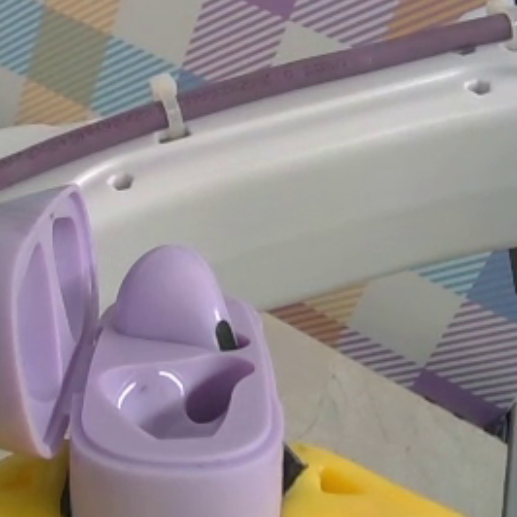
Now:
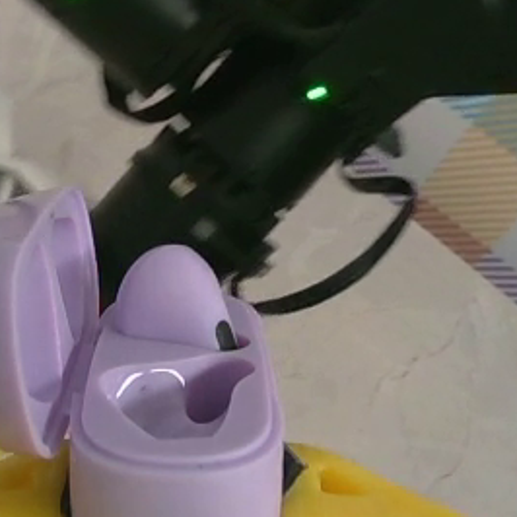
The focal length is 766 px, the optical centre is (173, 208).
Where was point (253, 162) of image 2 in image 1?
hidden
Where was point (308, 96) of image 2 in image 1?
hidden
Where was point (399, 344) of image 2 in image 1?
hidden
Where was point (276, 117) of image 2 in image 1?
hidden
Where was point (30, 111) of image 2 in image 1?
out of view
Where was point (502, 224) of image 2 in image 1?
[350, 300]
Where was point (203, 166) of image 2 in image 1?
hidden
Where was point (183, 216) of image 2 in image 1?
out of view
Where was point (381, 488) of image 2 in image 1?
on the gripper
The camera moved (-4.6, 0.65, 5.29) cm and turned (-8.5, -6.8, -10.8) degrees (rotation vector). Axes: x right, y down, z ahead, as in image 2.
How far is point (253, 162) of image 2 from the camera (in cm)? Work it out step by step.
Match in image 1: hidden, so can't triangulate
Estimated depth: about 26.0 cm
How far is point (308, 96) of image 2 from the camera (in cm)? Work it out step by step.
Match in image 1: hidden, so can't triangulate
Estimated depth: about 25.3 cm
